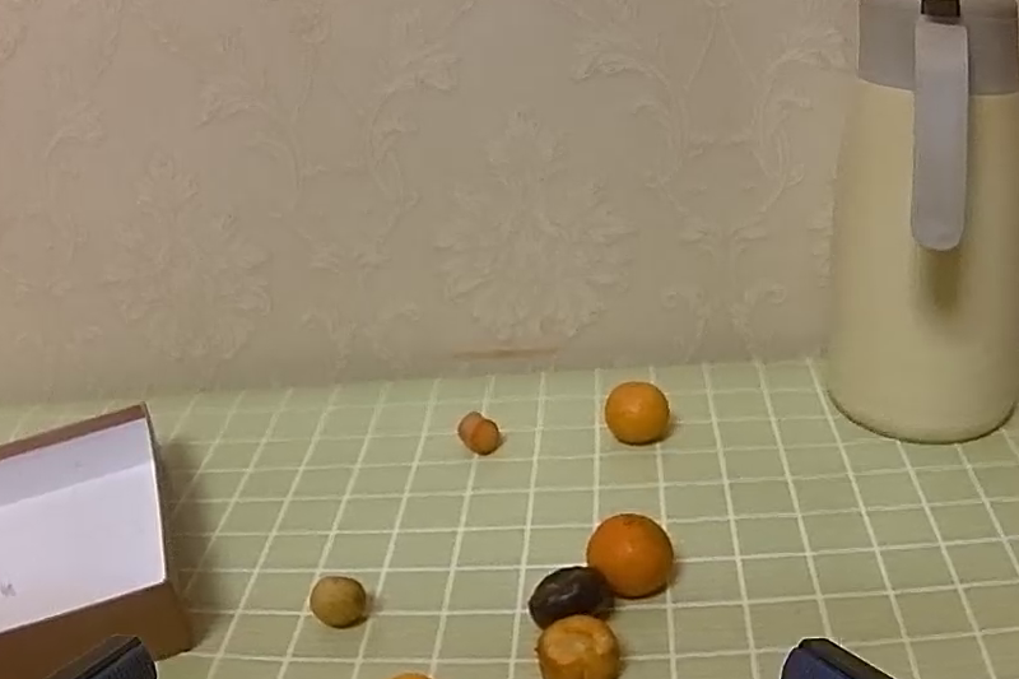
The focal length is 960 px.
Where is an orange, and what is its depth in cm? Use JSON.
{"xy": [632, 550], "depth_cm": 45.3}
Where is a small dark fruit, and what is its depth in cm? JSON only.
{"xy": [575, 591], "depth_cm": 43.8}
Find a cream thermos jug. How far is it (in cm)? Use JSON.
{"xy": [935, 200], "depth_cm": 42.6}
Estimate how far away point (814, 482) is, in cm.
52.7
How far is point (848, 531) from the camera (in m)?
0.48
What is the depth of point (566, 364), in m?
0.70
